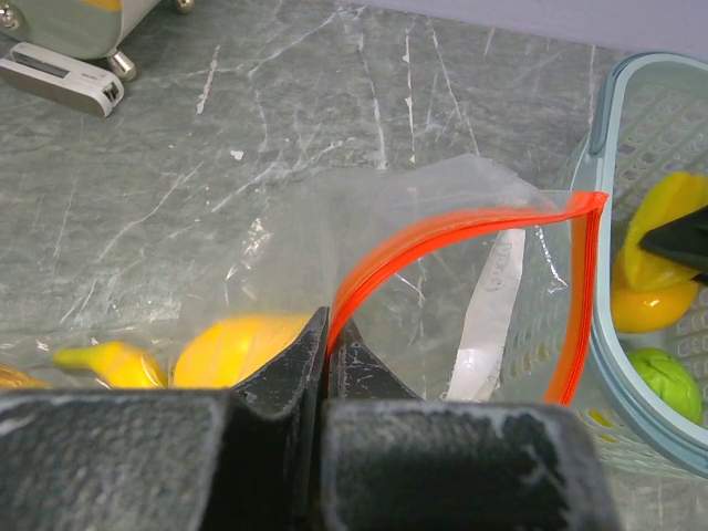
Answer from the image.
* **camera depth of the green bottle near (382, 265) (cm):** no green bottle in this image
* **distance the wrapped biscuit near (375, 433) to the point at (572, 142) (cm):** not in frame
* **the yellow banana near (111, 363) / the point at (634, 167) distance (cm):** 45.9
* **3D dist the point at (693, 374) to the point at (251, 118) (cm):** 46.9
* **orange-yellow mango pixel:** (239, 350)
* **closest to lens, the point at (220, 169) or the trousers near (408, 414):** not visible
